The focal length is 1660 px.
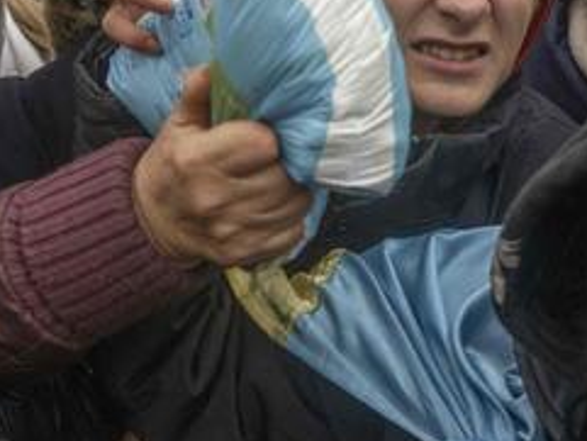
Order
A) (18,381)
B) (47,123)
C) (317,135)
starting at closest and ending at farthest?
(317,135)
(18,381)
(47,123)

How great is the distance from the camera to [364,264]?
5.85 feet

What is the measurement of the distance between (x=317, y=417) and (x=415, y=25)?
570 mm

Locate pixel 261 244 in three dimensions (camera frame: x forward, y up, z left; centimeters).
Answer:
(151, -2, 3)

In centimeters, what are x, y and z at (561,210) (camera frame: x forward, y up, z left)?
(153, 1, -24)

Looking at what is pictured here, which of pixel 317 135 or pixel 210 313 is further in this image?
pixel 210 313

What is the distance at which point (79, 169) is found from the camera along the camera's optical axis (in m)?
1.59

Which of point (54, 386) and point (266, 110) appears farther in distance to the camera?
point (54, 386)

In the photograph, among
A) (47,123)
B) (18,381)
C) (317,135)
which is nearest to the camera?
(317,135)

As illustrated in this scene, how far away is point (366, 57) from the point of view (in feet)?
4.57

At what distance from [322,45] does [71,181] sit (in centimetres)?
32

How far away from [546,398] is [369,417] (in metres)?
0.25

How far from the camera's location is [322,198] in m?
1.55

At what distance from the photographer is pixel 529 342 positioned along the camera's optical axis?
1.59 m

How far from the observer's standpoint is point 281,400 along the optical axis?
70.2 inches

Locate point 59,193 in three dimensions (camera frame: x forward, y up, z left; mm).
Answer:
(1569, 25, 222)

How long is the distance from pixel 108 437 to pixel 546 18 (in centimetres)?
93

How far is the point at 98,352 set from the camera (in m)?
1.78

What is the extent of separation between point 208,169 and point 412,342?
38 cm

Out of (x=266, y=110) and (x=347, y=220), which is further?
(x=347, y=220)

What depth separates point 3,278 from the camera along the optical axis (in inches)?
60.8

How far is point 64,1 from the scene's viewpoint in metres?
2.18

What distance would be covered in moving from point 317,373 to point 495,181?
42 cm
